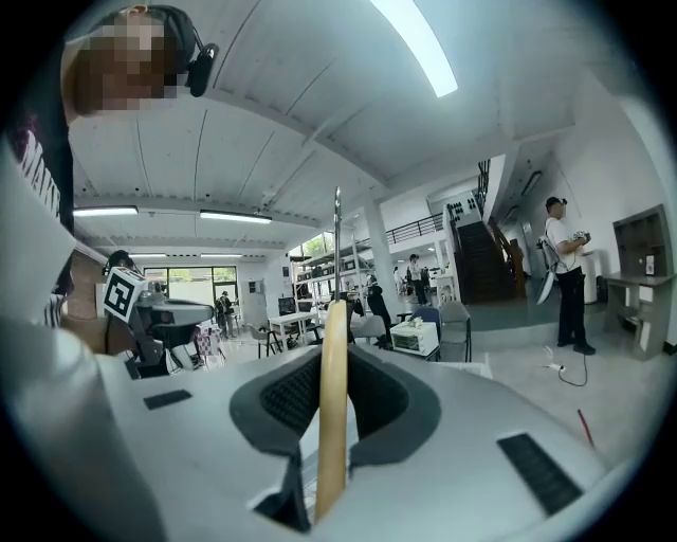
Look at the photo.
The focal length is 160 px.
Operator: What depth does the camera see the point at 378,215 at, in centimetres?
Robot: 266.8 centimetres
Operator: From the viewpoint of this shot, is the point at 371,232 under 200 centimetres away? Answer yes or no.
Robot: no
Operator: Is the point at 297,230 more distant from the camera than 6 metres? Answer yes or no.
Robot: no
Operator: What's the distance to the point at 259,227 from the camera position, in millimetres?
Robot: 3488 millimetres
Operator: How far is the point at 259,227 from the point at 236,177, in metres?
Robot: 1.780 metres
